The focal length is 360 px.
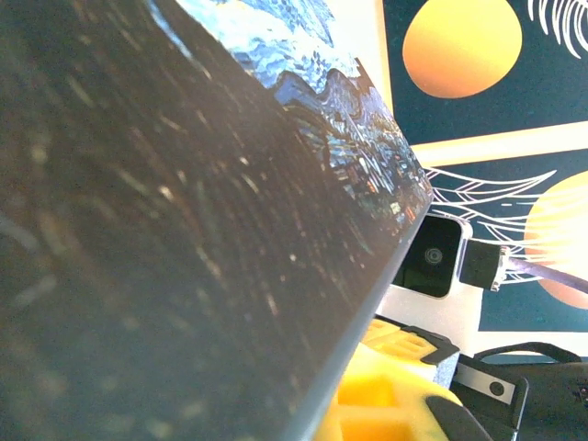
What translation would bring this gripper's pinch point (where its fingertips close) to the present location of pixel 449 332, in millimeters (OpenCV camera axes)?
(79, 22, 91)

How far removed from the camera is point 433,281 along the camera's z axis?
18.7 centimetres

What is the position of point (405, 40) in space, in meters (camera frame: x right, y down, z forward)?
(0.195, -0.312, 0.620)

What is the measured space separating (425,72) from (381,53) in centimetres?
8.3

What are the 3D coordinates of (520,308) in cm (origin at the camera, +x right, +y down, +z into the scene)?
(40.1, 15.1, 63.3)

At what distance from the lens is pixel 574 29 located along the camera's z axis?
1.794ft

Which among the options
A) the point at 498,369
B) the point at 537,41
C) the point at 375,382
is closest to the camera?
the point at 375,382

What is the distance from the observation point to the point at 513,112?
0.588m

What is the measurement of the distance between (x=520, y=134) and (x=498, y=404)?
56.0cm

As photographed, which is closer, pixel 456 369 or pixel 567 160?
pixel 456 369

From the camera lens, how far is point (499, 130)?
0.599 m

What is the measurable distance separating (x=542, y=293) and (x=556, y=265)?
0.054 meters

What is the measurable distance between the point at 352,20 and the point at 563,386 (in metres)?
0.628

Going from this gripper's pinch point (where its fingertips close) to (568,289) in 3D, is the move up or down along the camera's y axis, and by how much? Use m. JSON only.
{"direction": "down", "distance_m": 0.079}

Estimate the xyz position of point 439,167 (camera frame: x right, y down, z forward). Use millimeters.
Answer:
(259, -96, 636)

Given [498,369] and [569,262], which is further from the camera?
[569,262]

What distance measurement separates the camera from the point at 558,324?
2.032 feet

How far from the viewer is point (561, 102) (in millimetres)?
566

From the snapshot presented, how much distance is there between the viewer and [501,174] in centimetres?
60.8

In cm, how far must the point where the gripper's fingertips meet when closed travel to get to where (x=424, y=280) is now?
11.7

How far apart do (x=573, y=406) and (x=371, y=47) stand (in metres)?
0.601

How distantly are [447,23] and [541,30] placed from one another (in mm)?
138

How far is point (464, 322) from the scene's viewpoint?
185 mm

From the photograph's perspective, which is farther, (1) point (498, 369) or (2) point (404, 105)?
(2) point (404, 105)

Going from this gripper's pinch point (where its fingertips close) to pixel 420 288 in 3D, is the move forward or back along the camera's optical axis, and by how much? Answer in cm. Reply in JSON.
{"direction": "forward", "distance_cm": 9.6}

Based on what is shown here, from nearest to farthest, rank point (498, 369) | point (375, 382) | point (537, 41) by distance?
point (375, 382), point (498, 369), point (537, 41)

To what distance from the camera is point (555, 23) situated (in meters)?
0.552
